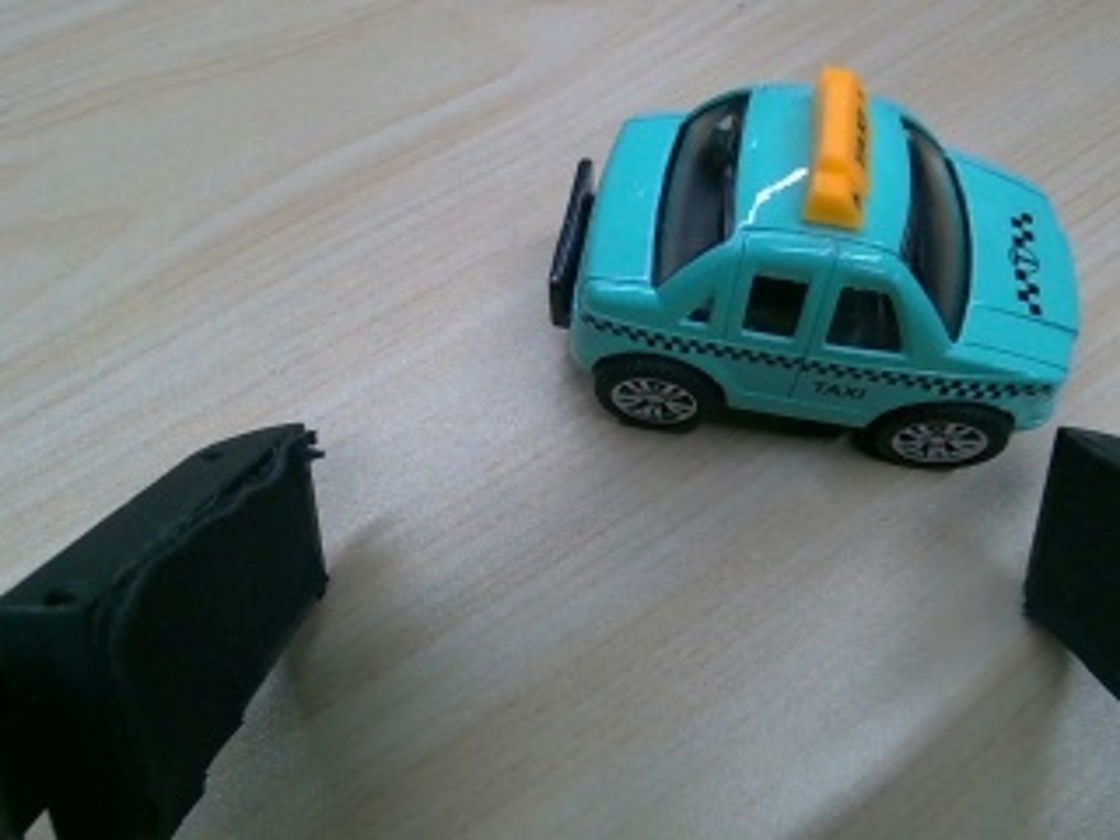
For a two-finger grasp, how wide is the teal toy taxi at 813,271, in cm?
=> 4.2
